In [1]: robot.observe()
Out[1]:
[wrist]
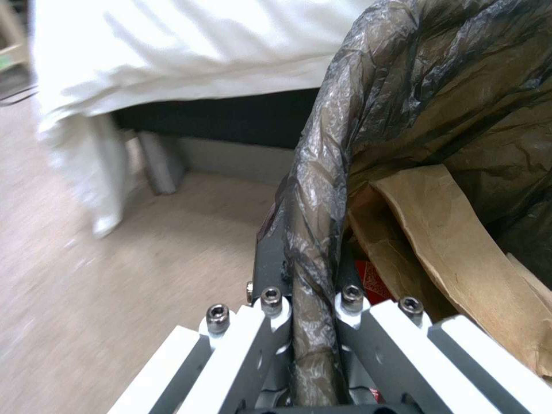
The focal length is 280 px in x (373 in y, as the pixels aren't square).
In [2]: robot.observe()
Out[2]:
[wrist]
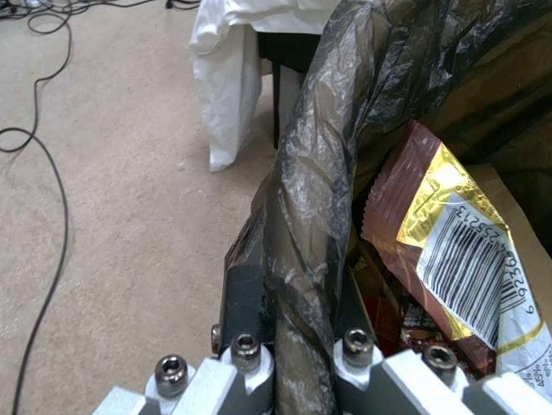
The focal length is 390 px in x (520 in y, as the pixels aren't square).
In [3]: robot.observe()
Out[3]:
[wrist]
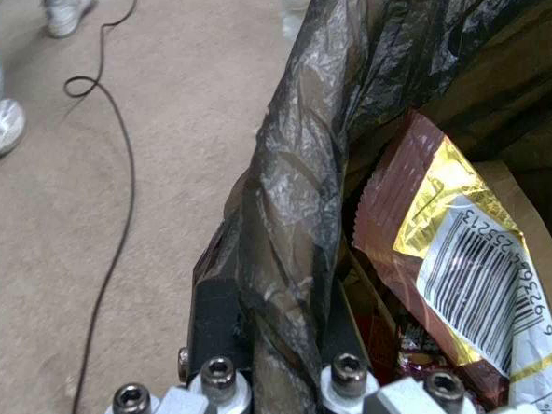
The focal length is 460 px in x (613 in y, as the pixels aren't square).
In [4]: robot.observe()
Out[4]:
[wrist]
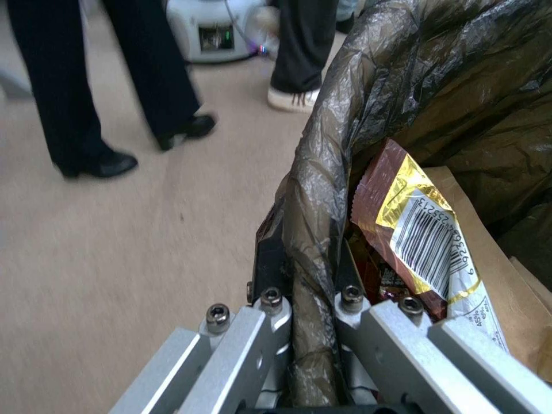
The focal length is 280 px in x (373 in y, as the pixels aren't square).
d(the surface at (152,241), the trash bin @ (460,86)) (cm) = 66.8
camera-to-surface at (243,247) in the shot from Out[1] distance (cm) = 71.8
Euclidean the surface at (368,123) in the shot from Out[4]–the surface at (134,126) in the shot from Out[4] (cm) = 99.4
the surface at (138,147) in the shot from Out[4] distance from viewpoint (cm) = 90.8
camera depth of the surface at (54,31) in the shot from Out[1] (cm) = 53.8
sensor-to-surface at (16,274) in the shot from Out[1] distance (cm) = 74.7
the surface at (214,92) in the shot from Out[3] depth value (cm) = 114.9
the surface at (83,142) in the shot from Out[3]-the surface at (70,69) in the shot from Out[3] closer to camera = surface at (83,142) in the shot from Out[3]
